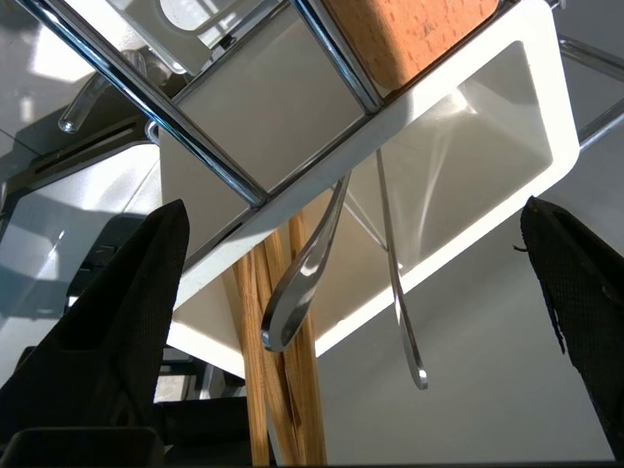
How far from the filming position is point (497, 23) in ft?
0.389

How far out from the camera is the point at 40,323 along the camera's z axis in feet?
1.729

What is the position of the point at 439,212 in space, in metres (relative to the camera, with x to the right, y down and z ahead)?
(0.054, -0.009, 0.185)

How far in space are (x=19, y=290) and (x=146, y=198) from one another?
179mm

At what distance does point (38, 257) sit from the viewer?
48.6cm

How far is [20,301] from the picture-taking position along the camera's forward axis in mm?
505

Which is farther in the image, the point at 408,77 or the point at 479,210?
the point at 479,210

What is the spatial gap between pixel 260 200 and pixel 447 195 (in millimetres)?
87

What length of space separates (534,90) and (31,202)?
494 millimetres

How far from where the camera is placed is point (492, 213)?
0.568 feet

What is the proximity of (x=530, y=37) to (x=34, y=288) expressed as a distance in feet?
1.801

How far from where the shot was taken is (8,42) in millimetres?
582

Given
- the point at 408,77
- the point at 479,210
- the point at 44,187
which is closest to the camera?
the point at 408,77

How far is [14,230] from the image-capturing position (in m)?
0.474

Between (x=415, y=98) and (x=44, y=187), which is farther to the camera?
(x=44, y=187)

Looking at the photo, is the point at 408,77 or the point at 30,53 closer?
the point at 408,77

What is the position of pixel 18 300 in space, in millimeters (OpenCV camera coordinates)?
(-337, 77, 504)

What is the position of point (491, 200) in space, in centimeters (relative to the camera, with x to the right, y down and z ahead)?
(7.2, -1.4, 17.3)

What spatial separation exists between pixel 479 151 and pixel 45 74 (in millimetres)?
642

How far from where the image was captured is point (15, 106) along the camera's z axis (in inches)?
24.45

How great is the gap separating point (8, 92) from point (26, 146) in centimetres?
7.8

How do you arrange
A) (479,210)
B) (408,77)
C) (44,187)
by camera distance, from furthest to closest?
(44,187), (479,210), (408,77)

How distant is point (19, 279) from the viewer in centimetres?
49.4
